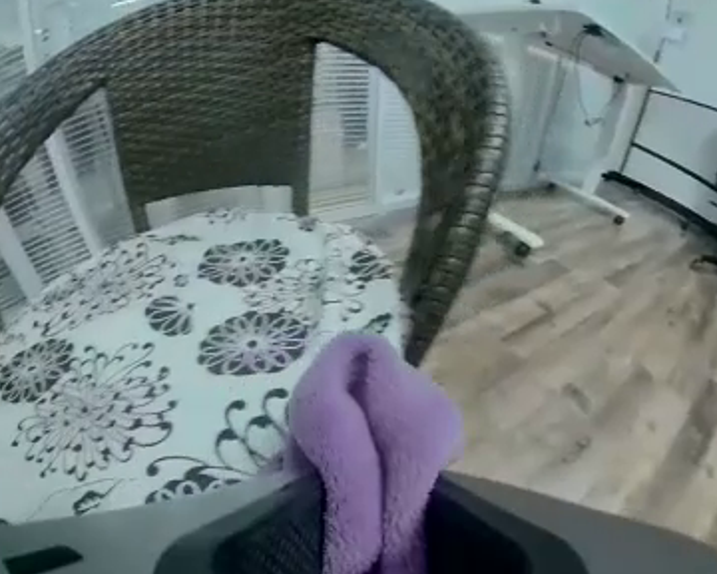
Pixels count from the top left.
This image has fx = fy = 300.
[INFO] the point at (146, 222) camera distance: 14.6 inches
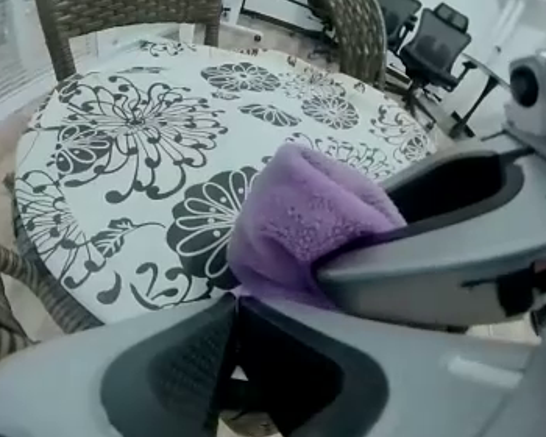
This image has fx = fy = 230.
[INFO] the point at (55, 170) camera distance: 4.0 inches
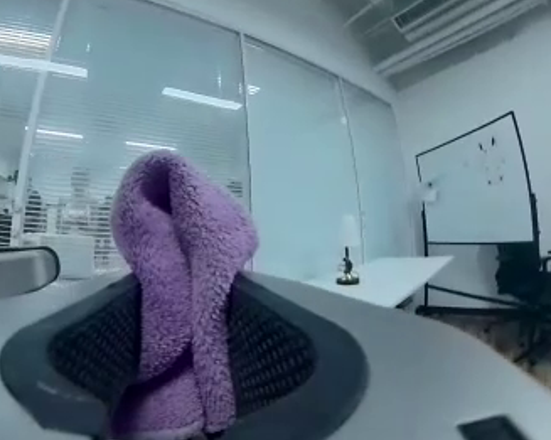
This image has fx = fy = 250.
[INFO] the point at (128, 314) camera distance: 3.4 inches
